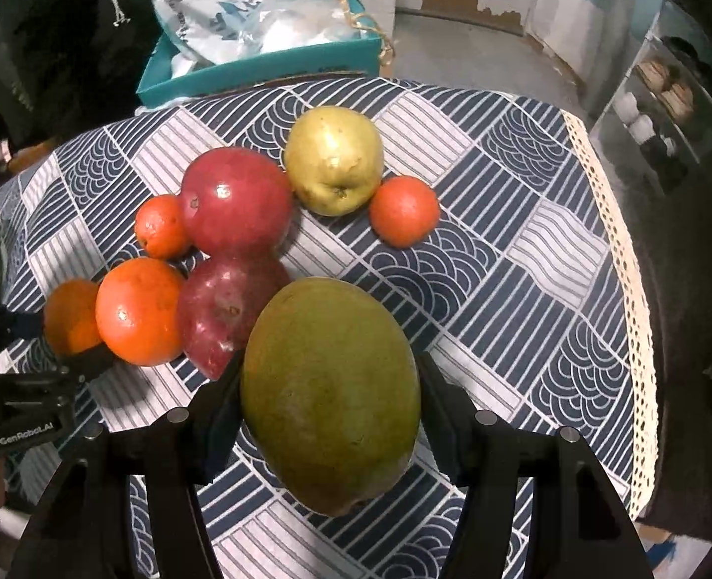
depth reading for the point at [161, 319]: 14.4 centimeters
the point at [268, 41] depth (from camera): 31.3 centimeters
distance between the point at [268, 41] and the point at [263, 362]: 44.3 centimeters
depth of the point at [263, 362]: 8.4 centimeters
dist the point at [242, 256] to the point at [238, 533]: 16.4 centimeters
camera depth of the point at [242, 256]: 14.5 centimeters
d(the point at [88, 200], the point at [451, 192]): 33.1 centimeters
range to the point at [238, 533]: 13.0 centimeters
